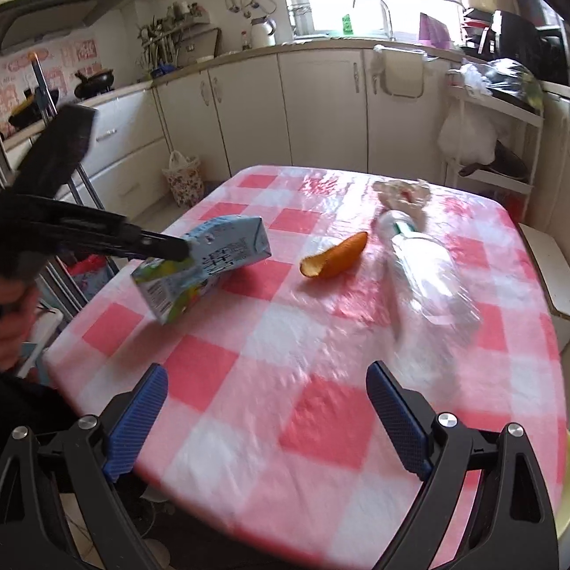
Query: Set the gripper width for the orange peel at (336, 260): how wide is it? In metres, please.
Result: 0.026 m
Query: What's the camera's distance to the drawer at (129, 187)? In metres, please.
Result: 1.195 m
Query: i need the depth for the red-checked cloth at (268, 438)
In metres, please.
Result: 0.153 m
